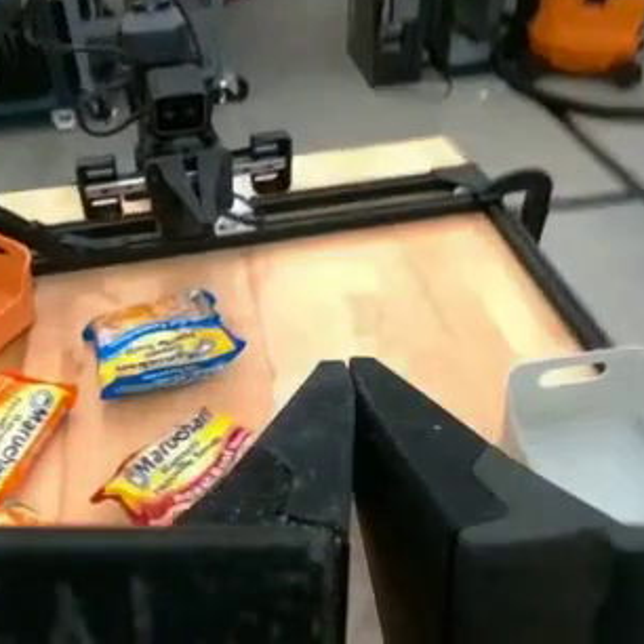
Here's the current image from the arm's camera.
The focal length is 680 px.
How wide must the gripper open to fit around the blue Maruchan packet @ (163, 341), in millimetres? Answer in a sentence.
The true width of the blue Maruchan packet @ (163, 341) is 122 millimetres.
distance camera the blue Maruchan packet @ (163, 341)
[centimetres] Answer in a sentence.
The blue Maruchan packet @ (163, 341) sits 63.9 centimetres from the camera.
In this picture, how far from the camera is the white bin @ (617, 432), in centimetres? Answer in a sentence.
The white bin @ (617, 432) sits 57.4 centimetres from the camera.
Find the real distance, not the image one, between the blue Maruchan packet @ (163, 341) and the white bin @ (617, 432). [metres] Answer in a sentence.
Measured point to point, the blue Maruchan packet @ (163, 341) and the white bin @ (617, 432) are 0.407 metres apart.
